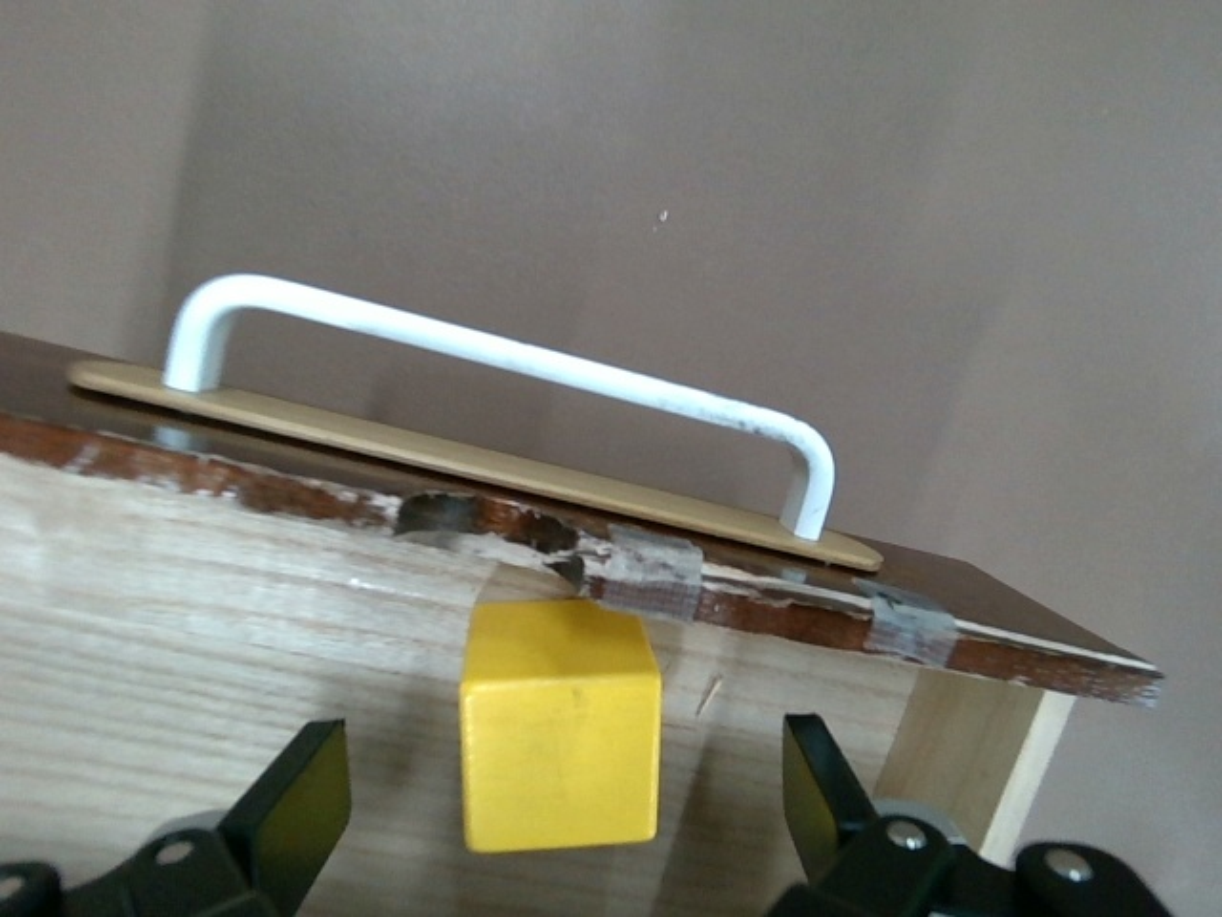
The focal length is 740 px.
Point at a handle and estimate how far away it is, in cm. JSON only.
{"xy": [210, 310], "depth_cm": 16.6}
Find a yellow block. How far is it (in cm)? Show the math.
Location: (562, 679)
Opposite edges: (557, 602), (565, 847)
Size in the image = sqrt((565 - 557)^2 + (847 - 602)^2) = 245 px
Physical size: about 6.3 cm
Distance = focal length * physical size / size in the image = 740 * 6.3 / 245 = 19.0 cm
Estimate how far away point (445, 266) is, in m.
0.31
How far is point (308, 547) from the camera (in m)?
0.21
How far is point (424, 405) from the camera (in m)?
0.32
